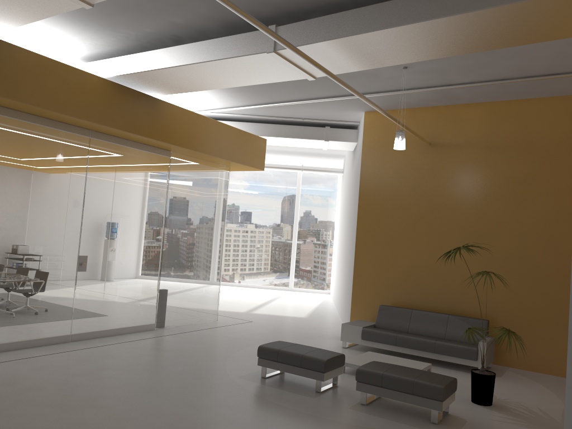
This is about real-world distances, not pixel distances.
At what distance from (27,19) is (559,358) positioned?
8.83 metres

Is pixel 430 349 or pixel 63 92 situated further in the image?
pixel 430 349

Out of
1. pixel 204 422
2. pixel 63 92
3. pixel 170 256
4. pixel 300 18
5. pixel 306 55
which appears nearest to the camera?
pixel 204 422

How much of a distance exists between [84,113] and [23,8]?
6.08 ft

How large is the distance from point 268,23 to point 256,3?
0.52 m

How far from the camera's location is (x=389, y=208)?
9.51 metres

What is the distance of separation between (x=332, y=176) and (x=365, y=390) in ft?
42.3

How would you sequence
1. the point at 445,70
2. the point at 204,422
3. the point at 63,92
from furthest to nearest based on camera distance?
the point at 445,70
the point at 63,92
the point at 204,422

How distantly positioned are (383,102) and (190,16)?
4.28 m

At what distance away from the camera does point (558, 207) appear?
7978mm

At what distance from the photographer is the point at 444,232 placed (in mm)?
8917

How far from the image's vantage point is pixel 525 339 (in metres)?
8.07

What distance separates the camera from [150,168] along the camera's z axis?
28.9ft

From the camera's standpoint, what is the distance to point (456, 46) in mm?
5415

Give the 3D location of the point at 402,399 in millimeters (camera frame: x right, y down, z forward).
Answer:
(1264, 2004, 5376)

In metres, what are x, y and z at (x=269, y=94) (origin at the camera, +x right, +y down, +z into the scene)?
(-0.31, -2.25, 9.29)

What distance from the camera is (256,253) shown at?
18.0 meters

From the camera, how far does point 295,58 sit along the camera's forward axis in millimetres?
6044

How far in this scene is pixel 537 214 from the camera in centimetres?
814

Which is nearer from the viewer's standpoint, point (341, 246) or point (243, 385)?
point (243, 385)

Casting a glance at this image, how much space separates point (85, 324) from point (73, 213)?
1.76 meters

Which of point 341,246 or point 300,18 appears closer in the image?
point 300,18

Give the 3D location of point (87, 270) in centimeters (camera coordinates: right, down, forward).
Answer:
(-312, 88, 780)
